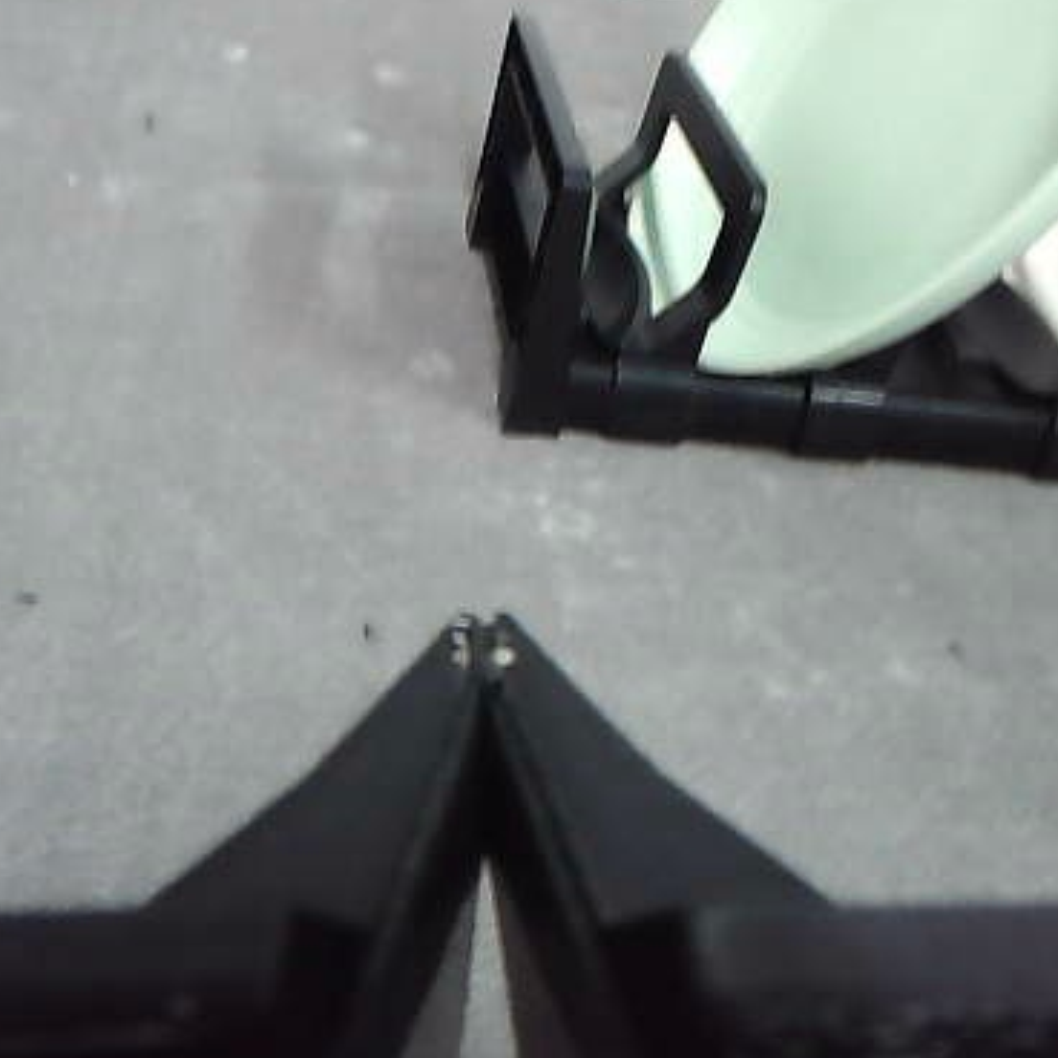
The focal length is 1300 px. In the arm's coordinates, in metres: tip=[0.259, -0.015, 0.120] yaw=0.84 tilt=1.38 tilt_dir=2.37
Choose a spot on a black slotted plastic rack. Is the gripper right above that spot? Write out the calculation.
Black slotted plastic rack: at (806, 398)
Going straight down, the gripper lands: below the image
Error right in the image ≈ 0.112 m
Error up in the image ≈ 0.217 m
Image right, in the arm's axes = (cos(yaw), sin(yaw)) = (cos(0.84), sin(0.84)) = (0.667, 0.745)
Image up, in the arm's axes = (-sin(yaw), cos(yaw)) = (-0.745, 0.667)
Move = error right × image right + error up × image up = 0.112 × (0.667, 0.745) + 0.217 × (-0.745, 0.667) = (-0.087, 0.228) m
Target = tip + move = (0.259, -0.015) + (-0.087, 0.228) = (0.172, 0.213) m
Distance to move = √((-0.087)² + 0.228²) = 0.244 m
Lined up (within 0.02 m)? 0.244 ≥ 0.02, so no
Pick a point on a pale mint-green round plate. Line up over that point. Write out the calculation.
Pale mint-green round plate: at (950, 61)
Going straight down, the gripper lands: below the image
Error right in the image ≈ 0.136 m
Error up in the image ≈ 0.269 m
Image right, in the arm's axes = (cos(yaw), sin(yaw)) = (cos(0.84), sin(0.84)) = (0.667, 0.745)
Image up, in the arm's axes = (-sin(yaw), cos(yaw)) = (-0.745, 0.667)
Move = error right × image right + error up × image up = 0.136 × (0.667, 0.745) + 0.269 × (-0.745, 0.667) = (-0.110, 0.281) m
Target = tip + move = (0.259, -0.015) + (-0.110, 0.281) = (0.149, 0.266) m
Distance to move = √((-0.110)² + 0.281²) = 0.302 m
Lined up before the move (within 0.02 m)? 0.302 ≥ 0.02, so no
